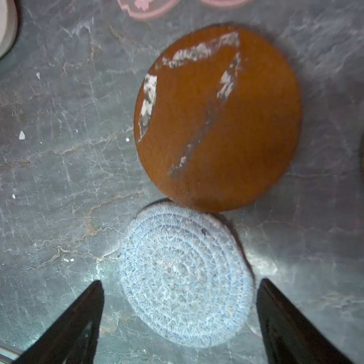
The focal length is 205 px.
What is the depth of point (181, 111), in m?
0.14
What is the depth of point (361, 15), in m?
0.11
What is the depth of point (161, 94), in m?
0.14
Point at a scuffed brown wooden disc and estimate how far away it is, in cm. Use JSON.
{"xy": [218, 120], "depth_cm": 13.0}
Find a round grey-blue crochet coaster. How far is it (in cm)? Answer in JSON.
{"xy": [186, 252], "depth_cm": 15.7}
